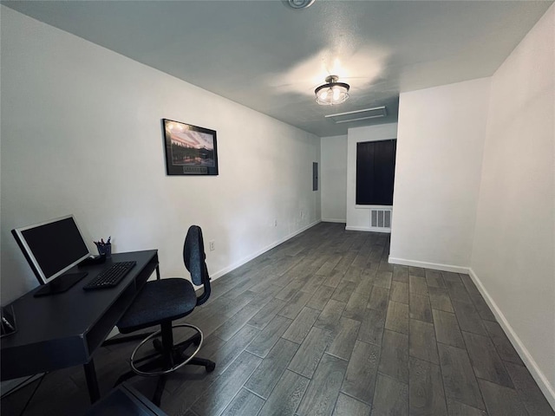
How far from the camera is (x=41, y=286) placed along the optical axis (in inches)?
52.7

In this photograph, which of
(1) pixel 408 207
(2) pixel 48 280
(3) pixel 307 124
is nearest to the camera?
(2) pixel 48 280

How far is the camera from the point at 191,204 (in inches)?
103

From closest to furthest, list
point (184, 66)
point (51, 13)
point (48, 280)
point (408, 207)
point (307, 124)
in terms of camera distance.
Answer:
point (48, 280), point (51, 13), point (184, 66), point (408, 207), point (307, 124)

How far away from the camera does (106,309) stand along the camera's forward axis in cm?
107

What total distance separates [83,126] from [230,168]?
5.41 ft

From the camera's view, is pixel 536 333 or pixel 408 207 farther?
pixel 408 207

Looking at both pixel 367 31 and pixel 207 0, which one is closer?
pixel 207 0

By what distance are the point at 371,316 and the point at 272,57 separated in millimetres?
2634

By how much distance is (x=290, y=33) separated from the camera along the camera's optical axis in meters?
1.68

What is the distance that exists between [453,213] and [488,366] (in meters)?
1.92

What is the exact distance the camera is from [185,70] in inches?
87.7

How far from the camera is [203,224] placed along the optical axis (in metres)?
2.78

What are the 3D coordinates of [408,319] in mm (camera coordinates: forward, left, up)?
(2066, -1245, -1056)

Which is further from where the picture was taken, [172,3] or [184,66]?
[184,66]

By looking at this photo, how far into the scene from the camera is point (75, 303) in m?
1.14

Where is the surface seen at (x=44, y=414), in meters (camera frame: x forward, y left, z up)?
(1.29, 1.38, -1.23)

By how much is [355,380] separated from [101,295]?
1.66 m

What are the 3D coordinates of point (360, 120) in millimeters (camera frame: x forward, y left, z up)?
(4410, -1674, 1762)

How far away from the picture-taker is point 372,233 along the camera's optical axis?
512 cm

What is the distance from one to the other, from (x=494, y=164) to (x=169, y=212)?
3.53 m

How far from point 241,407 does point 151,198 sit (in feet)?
6.21

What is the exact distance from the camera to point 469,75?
249 centimetres
